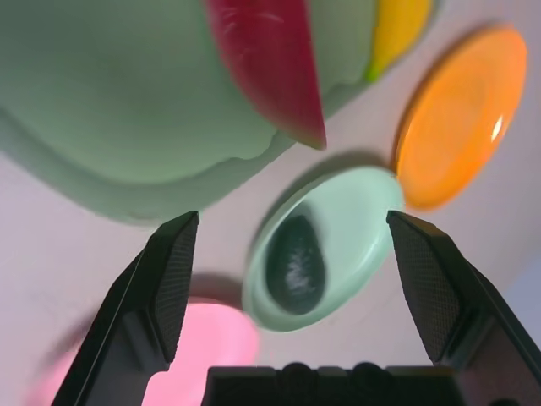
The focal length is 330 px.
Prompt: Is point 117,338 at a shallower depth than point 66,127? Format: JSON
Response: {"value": true}

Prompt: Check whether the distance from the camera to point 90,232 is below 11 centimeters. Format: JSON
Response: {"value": false}

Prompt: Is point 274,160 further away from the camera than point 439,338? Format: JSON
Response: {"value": true}

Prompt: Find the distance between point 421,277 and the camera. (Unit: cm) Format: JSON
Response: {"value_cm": 10.1}

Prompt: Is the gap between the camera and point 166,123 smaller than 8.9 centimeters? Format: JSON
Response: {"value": false}

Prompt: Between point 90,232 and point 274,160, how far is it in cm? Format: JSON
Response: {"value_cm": 13.6}

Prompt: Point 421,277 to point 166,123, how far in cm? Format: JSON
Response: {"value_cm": 16.2}

